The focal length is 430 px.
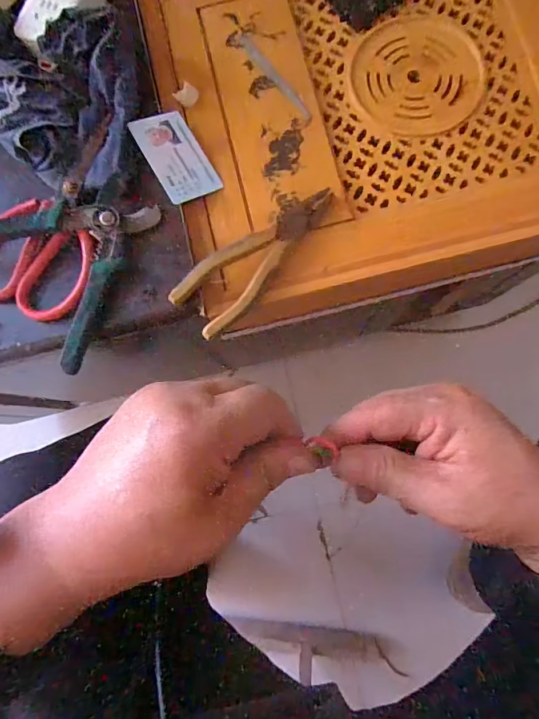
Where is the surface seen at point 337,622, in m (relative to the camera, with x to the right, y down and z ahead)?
(0.110, 0.426, 0.696)

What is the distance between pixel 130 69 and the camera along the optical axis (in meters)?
0.39

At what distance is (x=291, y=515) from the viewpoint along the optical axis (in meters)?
0.73

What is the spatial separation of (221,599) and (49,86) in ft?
2.36

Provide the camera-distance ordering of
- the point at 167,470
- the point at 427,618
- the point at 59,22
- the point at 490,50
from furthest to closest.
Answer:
the point at 427,618, the point at 490,50, the point at 59,22, the point at 167,470

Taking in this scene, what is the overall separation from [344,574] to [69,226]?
2.135ft

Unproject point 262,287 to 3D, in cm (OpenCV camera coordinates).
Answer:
(-0.6, -6.5, 38.5)

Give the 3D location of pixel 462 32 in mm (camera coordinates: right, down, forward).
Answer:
(193, -325, 428)

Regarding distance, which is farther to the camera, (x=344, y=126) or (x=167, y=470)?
(x=344, y=126)

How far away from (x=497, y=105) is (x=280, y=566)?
695 mm

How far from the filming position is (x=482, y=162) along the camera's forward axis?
40.6cm

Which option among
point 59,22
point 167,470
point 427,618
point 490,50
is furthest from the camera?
point 427,618

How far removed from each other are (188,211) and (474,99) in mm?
296

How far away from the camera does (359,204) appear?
1.323 feet

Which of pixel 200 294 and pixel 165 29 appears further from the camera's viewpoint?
pixel 165 29

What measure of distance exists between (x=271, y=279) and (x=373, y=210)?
0.386 feet

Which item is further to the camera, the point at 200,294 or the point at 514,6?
the point at 514,6

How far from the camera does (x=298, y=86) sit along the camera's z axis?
1.381ft

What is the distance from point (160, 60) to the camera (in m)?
0.42

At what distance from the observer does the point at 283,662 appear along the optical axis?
2.109 feet

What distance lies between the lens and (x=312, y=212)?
39.0 cm

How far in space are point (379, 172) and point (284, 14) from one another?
196 mm

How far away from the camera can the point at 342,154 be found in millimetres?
414
